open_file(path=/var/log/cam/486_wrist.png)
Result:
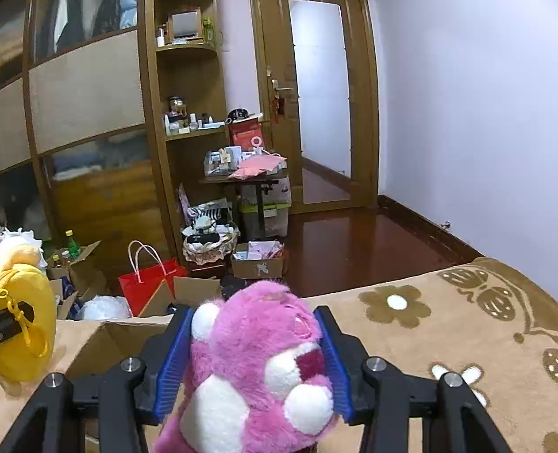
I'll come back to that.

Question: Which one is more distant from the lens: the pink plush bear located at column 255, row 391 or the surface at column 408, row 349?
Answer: surface at column 408, row 349

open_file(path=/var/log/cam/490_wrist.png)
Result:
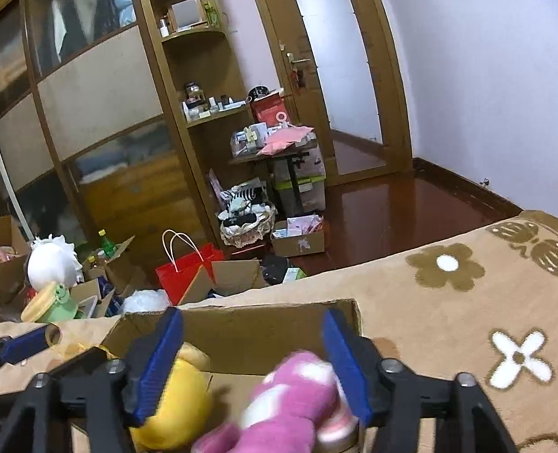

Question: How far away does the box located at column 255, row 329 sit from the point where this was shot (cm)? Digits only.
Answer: 23

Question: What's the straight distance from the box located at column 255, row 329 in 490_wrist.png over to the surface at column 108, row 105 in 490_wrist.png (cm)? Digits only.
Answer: 125

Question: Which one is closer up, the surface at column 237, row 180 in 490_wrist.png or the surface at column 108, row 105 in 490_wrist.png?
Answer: surface at column 108, row 105 in 490_wrist.png

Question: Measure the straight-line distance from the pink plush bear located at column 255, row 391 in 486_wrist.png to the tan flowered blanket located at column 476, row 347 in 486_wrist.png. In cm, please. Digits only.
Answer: 38

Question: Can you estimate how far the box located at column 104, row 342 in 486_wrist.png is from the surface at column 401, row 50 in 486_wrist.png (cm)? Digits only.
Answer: 213

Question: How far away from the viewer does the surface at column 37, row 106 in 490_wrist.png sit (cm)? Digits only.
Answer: 88

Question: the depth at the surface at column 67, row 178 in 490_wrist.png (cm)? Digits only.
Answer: 110

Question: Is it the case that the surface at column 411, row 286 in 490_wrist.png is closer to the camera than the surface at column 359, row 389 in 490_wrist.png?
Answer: no

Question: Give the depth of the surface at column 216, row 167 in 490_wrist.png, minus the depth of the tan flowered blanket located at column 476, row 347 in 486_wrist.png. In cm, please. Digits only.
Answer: 111

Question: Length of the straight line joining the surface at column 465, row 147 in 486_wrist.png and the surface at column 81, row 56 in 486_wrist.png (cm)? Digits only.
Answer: 200

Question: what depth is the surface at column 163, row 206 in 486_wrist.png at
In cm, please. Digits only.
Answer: 122

